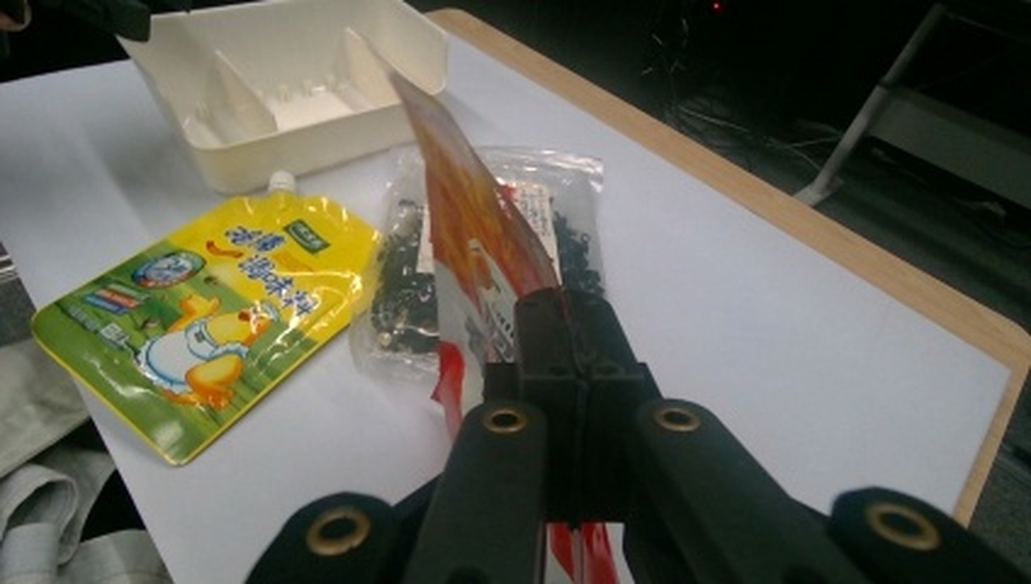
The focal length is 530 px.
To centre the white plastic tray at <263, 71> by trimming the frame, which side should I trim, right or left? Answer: Right
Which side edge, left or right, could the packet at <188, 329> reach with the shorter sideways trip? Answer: Left
